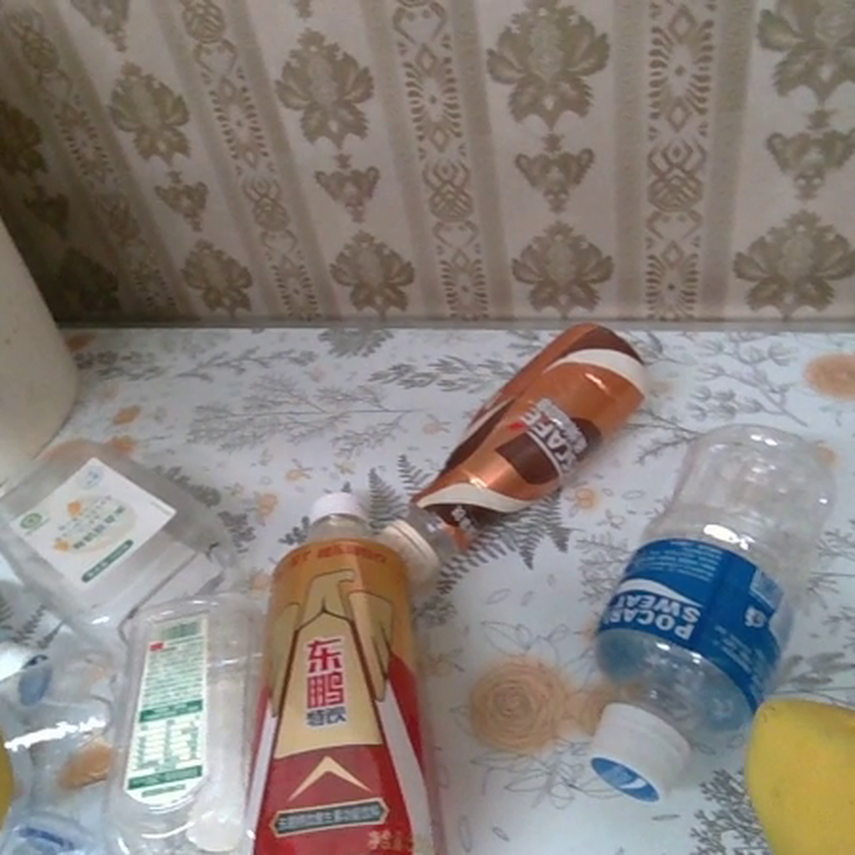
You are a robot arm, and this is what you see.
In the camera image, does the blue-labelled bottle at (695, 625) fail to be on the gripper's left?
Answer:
Yes.
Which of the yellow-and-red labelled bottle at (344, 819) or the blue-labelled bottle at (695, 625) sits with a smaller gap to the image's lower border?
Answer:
The yellow-and-red labelled bottle.
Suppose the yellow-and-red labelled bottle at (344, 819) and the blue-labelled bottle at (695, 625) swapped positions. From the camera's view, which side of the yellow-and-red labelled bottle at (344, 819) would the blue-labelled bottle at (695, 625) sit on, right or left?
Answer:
Left.
